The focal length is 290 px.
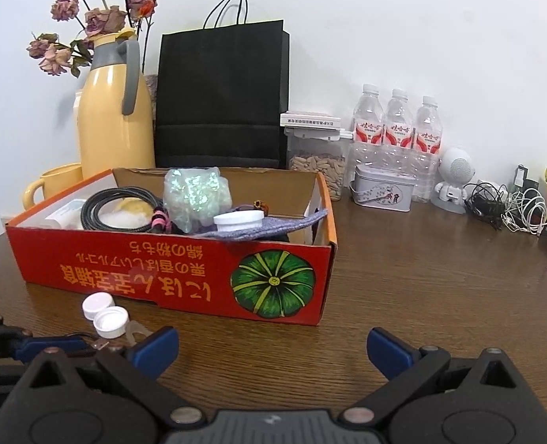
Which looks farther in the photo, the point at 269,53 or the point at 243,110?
the point at 243,110

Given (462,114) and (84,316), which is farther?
(462,114)

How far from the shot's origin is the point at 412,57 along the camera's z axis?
500mm

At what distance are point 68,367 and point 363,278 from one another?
269 mm

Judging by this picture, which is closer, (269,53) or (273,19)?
(269,53)

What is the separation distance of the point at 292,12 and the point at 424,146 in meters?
0.391

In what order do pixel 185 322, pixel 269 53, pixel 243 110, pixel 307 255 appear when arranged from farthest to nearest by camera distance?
pixel 243 110, pixel 269 53, pixel 185 322, pixel 307 255

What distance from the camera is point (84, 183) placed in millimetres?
351

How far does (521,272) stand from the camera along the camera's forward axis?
307 mm

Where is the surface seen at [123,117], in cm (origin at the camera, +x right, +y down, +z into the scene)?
(-23.7, -17.4, 40.4)

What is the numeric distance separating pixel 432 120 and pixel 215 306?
54.2cm

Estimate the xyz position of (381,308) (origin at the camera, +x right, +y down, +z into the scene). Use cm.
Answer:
(9.5, 7.4, 23.7)

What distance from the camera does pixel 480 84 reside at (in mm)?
483

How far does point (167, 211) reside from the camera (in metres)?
0.261

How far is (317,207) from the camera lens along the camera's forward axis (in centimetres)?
32.0

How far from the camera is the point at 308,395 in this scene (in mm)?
155

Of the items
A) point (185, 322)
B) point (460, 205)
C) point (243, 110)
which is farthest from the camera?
point (460, 205)

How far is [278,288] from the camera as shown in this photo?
200 mm

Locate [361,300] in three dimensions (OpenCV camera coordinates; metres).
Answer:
(0.079, 0.069, 0.249)

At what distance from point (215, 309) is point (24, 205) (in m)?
0.443

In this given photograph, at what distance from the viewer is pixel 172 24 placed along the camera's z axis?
0.548m

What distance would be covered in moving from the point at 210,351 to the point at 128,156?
375 mm

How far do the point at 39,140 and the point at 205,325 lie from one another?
3.138 ft
